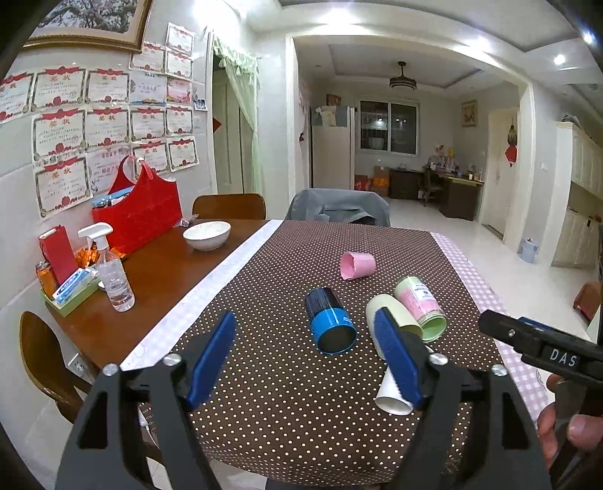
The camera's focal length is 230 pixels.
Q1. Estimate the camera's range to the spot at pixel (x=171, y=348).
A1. 0.342 m

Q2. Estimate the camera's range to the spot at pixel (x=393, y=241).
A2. 0.745 m

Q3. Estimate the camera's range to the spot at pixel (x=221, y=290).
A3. 0.511 m

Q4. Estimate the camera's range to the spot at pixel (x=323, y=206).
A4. 1.137 m

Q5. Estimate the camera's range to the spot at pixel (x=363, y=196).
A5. 1.105 m

